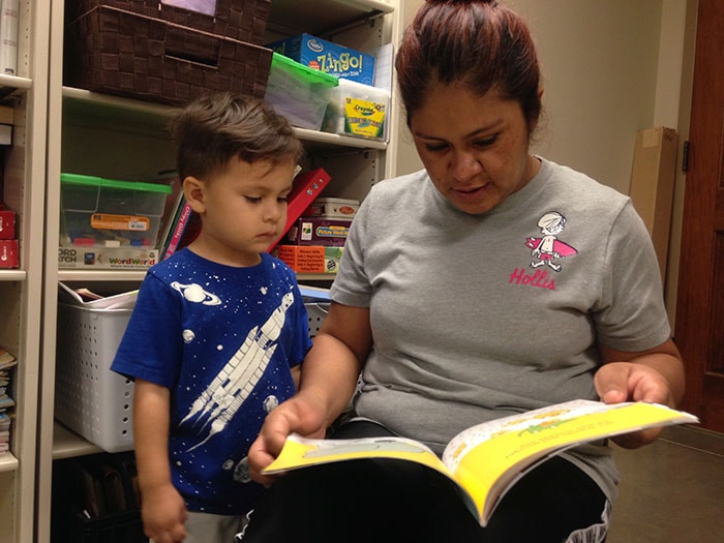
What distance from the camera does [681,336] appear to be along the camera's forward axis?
8.84ft

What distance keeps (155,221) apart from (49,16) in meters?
0.45

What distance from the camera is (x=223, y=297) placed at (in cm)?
98

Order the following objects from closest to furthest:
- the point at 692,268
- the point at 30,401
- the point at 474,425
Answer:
the point at 474,425 → the point at 30,401 → the point at 692,268

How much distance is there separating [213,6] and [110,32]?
24 centimetres

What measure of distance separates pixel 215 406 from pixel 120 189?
1.99 ft

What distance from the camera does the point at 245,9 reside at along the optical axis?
1.38 meters

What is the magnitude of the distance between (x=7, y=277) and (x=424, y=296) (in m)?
0.77

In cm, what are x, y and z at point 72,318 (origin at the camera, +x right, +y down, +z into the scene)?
(-58, 9, 130)

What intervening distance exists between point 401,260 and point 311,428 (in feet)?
0.99

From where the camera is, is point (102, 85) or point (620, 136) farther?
point (620, 136)

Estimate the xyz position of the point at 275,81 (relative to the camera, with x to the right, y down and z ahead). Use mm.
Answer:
(-204, -450, 1525)

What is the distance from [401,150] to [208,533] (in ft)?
5.12

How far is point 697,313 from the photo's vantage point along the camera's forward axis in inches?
104

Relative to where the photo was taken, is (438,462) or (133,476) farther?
(133,476)

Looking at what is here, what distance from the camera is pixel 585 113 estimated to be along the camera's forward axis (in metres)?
2.77

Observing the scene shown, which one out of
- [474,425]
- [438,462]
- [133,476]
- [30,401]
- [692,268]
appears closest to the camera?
[438,462]

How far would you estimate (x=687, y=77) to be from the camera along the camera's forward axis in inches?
113

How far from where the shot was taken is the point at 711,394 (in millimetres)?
2570

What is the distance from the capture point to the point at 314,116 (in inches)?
63.0

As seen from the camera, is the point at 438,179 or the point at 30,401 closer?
the point at 438,179

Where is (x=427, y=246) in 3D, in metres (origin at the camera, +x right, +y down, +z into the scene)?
(0.10, -0.04, 0.97)

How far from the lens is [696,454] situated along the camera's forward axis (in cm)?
226
